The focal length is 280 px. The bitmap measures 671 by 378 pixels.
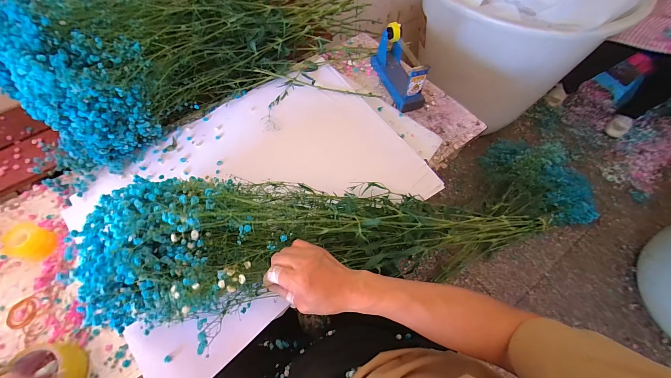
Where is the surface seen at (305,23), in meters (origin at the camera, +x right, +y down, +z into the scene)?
(-0.084, -0.462, 0.796)

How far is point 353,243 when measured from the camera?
1.677ft

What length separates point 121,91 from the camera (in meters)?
0.53

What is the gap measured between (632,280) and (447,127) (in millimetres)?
1184

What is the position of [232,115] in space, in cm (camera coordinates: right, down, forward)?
(-24.8, -17.6, 68.6)

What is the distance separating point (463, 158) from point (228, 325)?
1421 millimetres

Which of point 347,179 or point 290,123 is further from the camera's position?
point 290,123

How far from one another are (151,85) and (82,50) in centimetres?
11.2

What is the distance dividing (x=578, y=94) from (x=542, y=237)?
119.1 cm

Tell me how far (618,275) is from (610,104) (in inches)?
47.03

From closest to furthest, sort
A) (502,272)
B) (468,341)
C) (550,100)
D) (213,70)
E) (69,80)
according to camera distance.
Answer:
(468,341), (69,80), (213,70), (502,272), (550,100)

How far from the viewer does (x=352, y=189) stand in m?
0.57

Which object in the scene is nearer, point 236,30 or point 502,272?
point 236,30

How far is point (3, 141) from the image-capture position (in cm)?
68.5

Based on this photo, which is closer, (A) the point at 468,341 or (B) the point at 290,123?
(A) the point at 468,341

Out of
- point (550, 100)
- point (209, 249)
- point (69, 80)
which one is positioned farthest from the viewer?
point (550, 100)

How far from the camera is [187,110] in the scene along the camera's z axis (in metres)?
0.71

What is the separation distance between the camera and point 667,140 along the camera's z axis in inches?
66.14

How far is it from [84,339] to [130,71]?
1.587 feet

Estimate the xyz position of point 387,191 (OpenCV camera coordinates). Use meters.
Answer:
(0.103, 0.005, 0.567)

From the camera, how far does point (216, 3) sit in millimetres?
662

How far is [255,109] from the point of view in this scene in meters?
0.69

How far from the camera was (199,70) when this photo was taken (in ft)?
2.17
